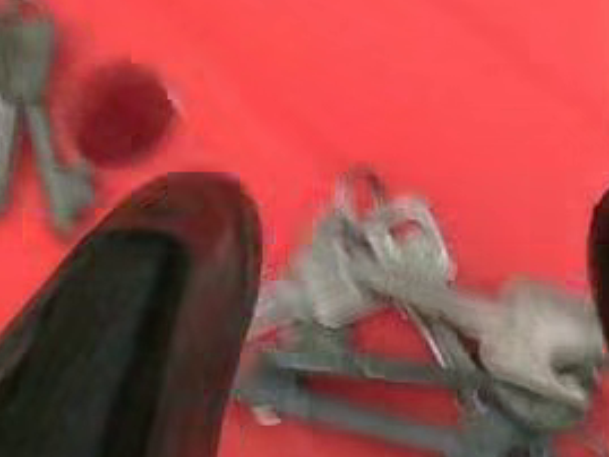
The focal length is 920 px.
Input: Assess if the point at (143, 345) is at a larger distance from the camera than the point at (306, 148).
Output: no
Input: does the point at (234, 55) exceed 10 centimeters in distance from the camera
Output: yes
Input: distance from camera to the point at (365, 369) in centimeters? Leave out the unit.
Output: 18.3
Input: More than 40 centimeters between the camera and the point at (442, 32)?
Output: no
